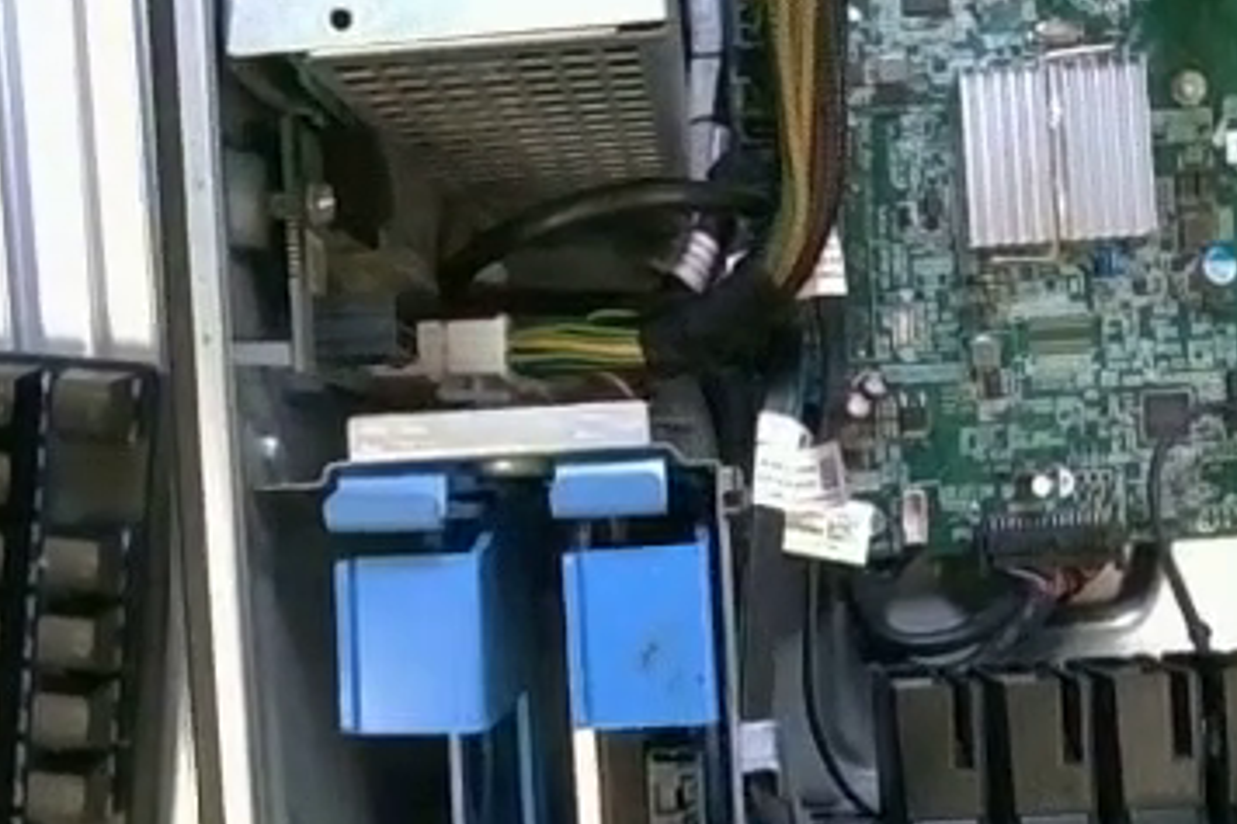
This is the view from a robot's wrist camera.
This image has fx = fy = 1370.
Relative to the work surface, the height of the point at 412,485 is 0.16 m.
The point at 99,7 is 0.00 m above the work surface.
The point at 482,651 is 0.15 m above the work surface.
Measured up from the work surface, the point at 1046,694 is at 0.09 m.
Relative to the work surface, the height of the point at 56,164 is 0.00 m.
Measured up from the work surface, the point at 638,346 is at 0.09 m.
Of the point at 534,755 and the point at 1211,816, the point at 1211,816 is lower.
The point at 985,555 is 0.02 m above the work surface.
